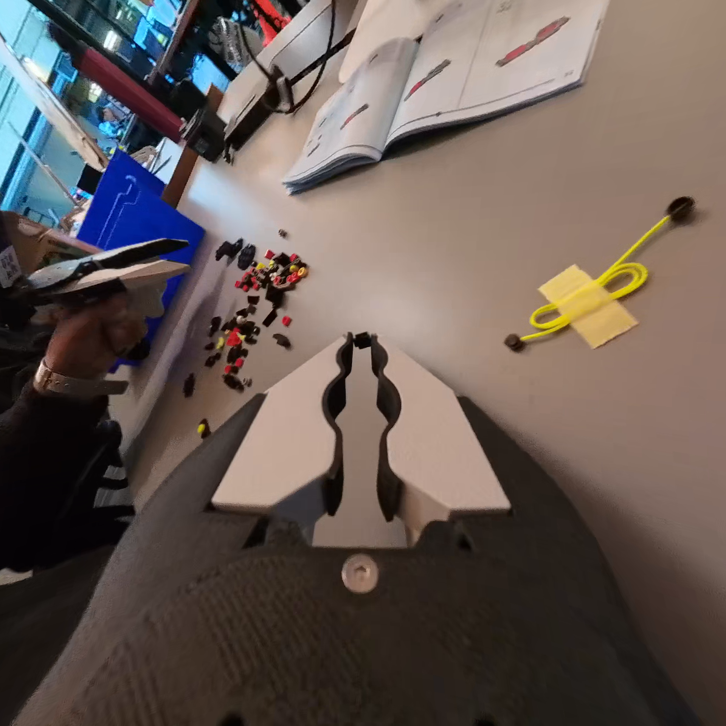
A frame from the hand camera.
- How far does the spot at pixel (69, 501) sit from the spot at pixel (151, 353), in centimetres? Don't use digits.
- Twenty-three centimetres
- For this image, determine the depth of the spot at pixel (151, 353). Give it in centimetres. Don't use digits.
- Fifty-one centimetres
- What's the camera's distance to the spot at pixel (404, 330), in centimetres? Don't use digits.
- Seventeen centimetres
